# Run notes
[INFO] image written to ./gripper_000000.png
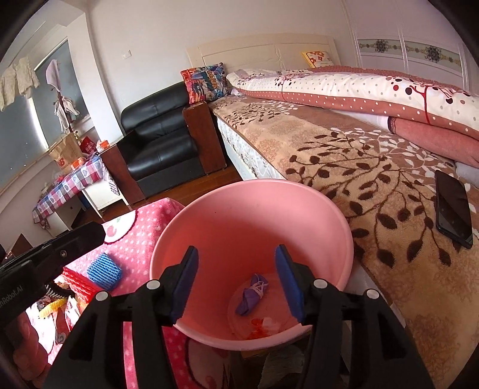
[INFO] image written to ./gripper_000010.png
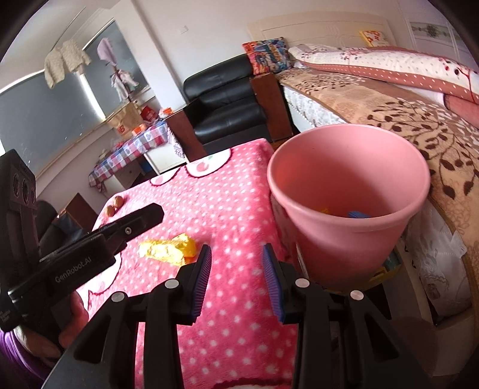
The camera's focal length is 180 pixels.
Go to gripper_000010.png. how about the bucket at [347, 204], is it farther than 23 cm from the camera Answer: Yes.
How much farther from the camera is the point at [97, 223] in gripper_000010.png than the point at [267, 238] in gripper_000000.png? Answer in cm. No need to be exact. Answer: 12 cm.
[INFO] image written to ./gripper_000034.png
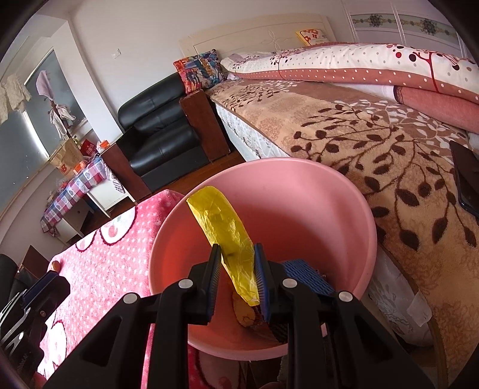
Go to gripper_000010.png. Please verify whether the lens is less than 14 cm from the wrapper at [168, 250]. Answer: No.
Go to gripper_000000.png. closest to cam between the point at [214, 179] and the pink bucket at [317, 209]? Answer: The pink bucket at [317, 209].
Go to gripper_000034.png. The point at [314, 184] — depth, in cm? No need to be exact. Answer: Roughly 21 cm.
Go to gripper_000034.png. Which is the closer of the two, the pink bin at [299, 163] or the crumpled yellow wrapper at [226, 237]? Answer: The crumpled yellow wrapper.
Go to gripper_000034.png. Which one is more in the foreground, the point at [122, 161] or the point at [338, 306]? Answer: The point at [338, 306].
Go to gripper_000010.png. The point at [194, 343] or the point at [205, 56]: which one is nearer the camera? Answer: The point at [194, 343].
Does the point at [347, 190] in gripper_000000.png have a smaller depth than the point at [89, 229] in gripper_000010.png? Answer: Yes.
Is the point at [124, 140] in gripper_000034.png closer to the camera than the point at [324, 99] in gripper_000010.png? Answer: No.
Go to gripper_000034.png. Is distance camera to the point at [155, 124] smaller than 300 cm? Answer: Yes.
